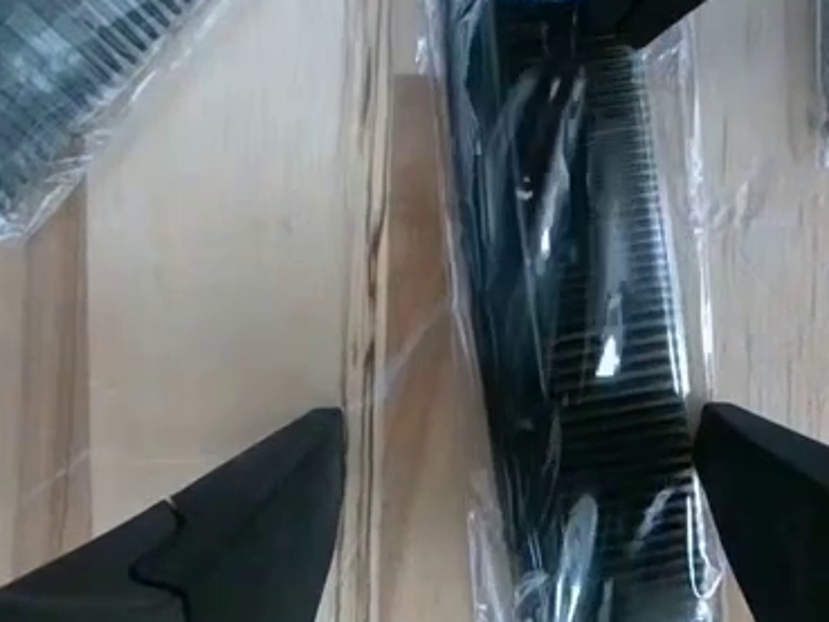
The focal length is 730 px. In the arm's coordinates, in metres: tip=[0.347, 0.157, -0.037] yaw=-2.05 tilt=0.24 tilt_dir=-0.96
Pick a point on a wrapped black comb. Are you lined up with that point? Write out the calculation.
Wrapped black comb: pixel (569, 288)
Going straight down, the gripper lands at: (535, 431)
Gap right in the picture ≈ 0.005 m
Gap up in the picture ≈ 0.022 m
Picture right, in the arm's axes = (cos(yaw), sin(yaw)) = (cos(-2.05), sin(-2.05)) = (-0.461, -0.887)
Picture up, in the arm's axes = (-sin(yaw), cos(yaw)) = (0.887, -0.461)
Move = gap right * picture right + gap up * picture up = 0.005 * (-0.461, -0.887) + 0.022 * (0.887, -0.461) = (0.017, -0.015) m
Goal = tip + move = (0.347, 0.157) + (0.017, -0.015) = (0.364, 0.142) m
Distance to move = sqrt(0.017^2 + (-0.015)^2) = 0.023 m
Lined up (within 0.02 m)? 0.023 >= 0.02, so no
